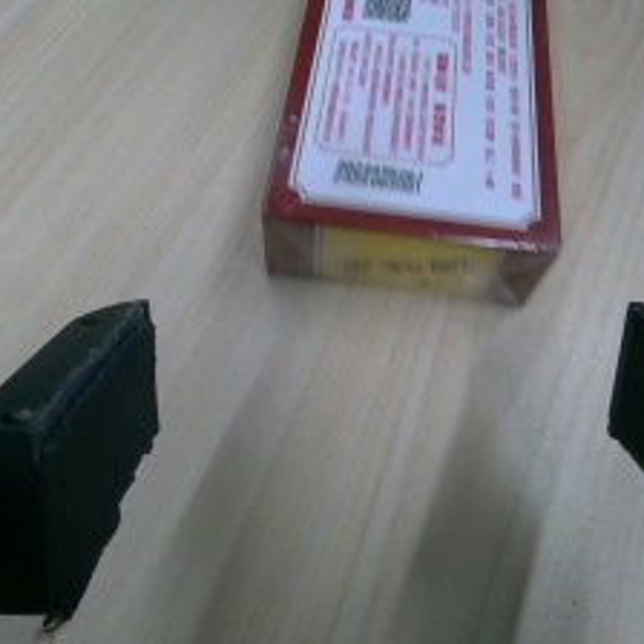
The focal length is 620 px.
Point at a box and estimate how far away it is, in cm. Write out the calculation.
Location: (412, 194)
Edge pixels: (280, 129), (550, 129)
Span in pixels = 550 - 280 = 270 px
Physical span ≈ 5.8 cm
Depth = focal length * physical span / span in pixels = 620 * 5.8 / 270 = 13.3 cm
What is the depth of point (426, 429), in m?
0.127
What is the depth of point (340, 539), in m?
0.117
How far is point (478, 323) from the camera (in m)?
0.139
